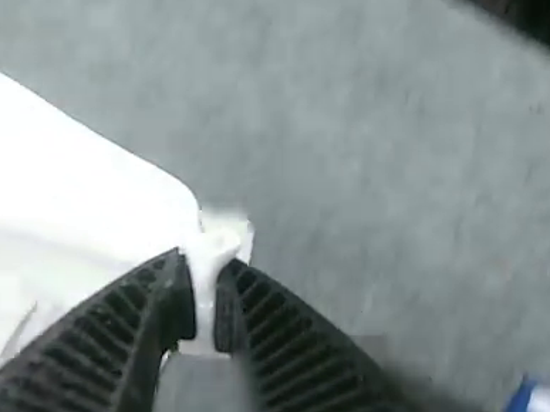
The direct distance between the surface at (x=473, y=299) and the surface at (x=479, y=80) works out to 10.6 centimetres.
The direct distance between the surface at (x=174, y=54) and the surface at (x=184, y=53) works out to 0.5 centimetres.
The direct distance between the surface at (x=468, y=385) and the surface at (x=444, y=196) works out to 8.1 centimetres.
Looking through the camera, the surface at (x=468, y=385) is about 28.2 centimetres away.
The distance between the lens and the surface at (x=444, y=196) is 29.9 centimetres.
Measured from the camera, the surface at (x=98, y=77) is 27.0 centimetres away.
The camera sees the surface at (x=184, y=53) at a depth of 28.2 centimetres.
